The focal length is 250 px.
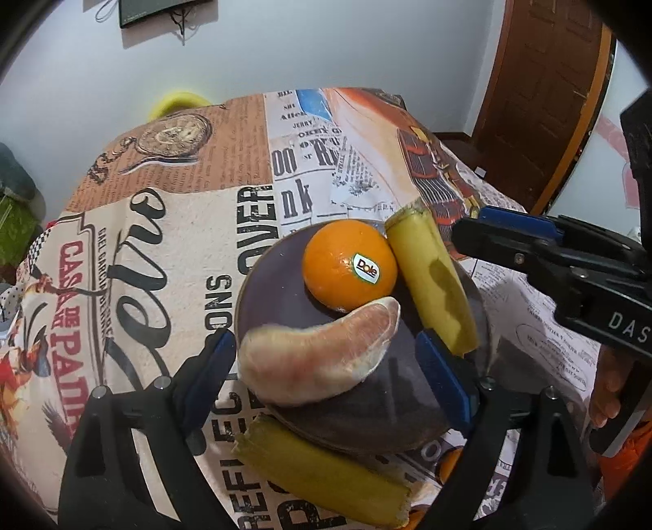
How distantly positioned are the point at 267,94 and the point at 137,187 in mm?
320

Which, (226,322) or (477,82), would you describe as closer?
(226,322)

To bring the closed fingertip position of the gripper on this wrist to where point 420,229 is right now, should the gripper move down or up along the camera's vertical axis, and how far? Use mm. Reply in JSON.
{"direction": "up", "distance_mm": 55}

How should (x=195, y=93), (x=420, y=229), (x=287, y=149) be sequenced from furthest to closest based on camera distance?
(x=195, y=93) → (x=287, y=149) → (x=420, y=229)

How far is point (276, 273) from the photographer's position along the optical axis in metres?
0.19

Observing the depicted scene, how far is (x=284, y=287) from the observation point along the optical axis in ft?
0.61

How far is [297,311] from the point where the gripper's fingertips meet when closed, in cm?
5.3

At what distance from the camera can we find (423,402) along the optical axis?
0.14 meters

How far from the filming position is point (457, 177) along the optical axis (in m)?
0.33

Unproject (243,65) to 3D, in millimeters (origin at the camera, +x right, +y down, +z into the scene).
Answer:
(-362, -865, 802)

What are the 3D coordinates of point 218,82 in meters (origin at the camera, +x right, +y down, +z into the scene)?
(-0.475, -0.789, 0.815)

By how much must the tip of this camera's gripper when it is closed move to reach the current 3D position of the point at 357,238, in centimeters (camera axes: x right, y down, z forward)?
(2.1, -5.0, 3.1)

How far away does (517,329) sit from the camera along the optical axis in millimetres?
183

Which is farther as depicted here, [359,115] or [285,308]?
[359,115]

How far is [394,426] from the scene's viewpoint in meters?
0.13

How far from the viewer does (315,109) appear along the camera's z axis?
1.207 feet

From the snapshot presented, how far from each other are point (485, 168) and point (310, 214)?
6.343 ft

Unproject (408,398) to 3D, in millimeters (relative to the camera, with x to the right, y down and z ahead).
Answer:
(55, 91, 145)

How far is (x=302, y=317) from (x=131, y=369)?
0.15m

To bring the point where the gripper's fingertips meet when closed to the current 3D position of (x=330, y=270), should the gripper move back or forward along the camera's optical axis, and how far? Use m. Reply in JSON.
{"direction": "forward", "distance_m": 0.024}

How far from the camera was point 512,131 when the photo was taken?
133.3 centimetres

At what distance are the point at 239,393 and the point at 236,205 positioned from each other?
0.619ft

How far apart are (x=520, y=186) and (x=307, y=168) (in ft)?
6.64

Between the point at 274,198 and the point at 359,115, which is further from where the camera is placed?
the point at 359,115

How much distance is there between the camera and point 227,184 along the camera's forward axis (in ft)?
0.89

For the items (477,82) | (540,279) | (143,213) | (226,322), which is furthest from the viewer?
(477,82)
